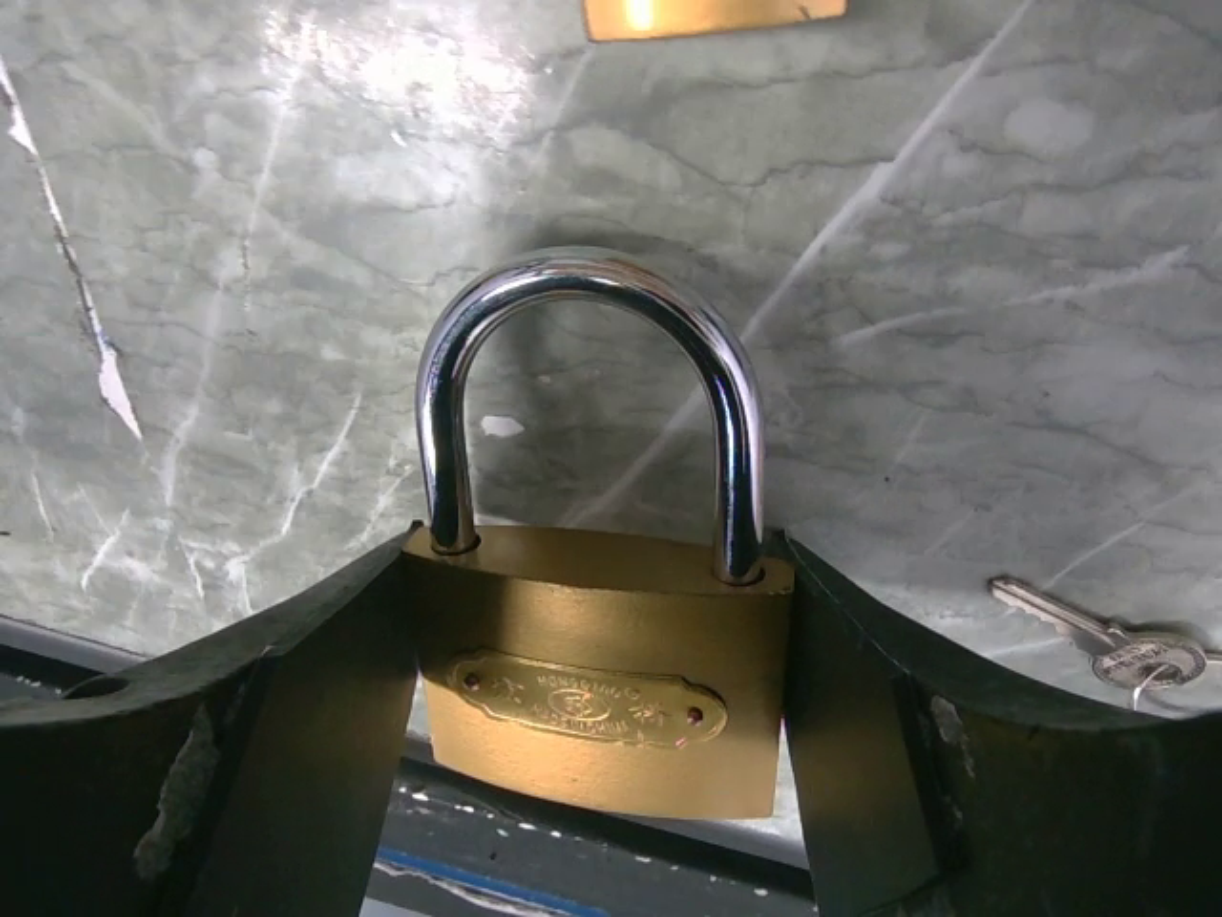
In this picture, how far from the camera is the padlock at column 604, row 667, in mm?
119 millimetres
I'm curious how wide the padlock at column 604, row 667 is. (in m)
0.054 metres
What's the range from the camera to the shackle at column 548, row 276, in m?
0.107 metres
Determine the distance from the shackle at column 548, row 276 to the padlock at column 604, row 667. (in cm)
6.1 centimetres
